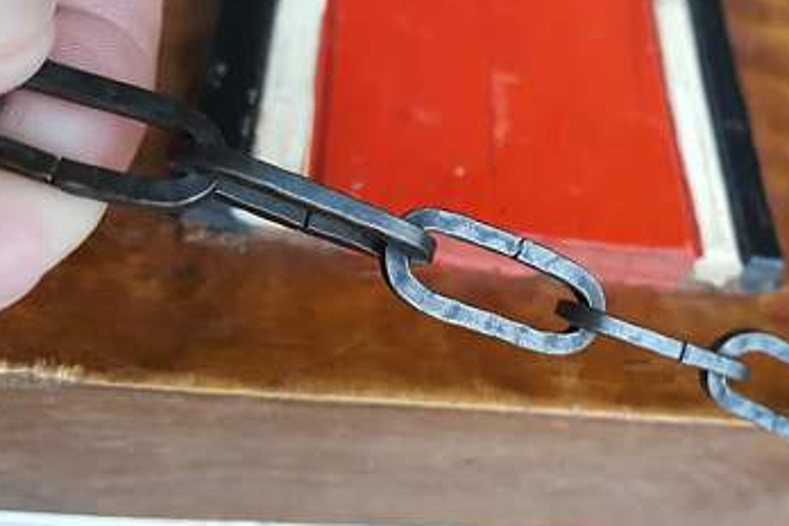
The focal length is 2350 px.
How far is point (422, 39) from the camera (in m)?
0.351
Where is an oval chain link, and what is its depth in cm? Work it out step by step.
Pixel: (481, 316)
Edges: (386, 248), (604, 309)
Size in the image = sqrt((604 - 386)^2 + (309 - 248)^2) = 226 px
Real size ≈ 2.6 cm
Distance = focal length * real size / size in the image = 2350 * 2.6 / 226 = 27.0 cm
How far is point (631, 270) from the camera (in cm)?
33.7
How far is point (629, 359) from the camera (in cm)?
33.2
